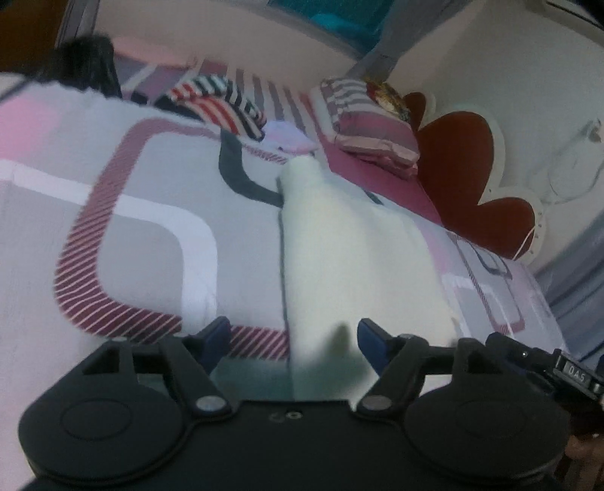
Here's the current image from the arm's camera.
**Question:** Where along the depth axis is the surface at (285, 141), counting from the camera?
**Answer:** About 927 millimeters from the camera.

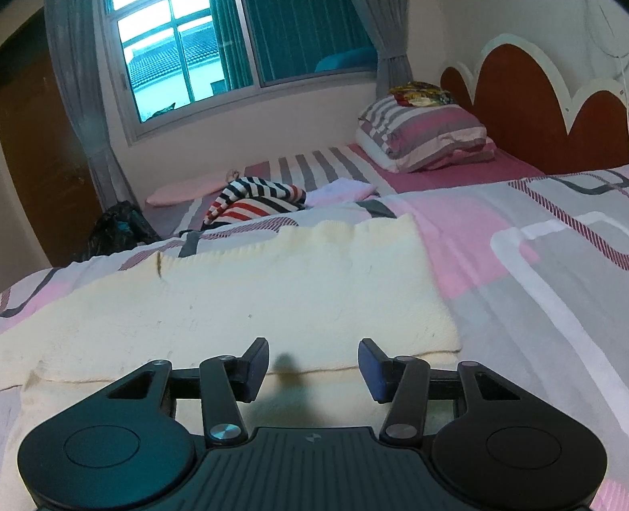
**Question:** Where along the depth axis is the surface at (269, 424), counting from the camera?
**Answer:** About 149 millimeters from the camera.

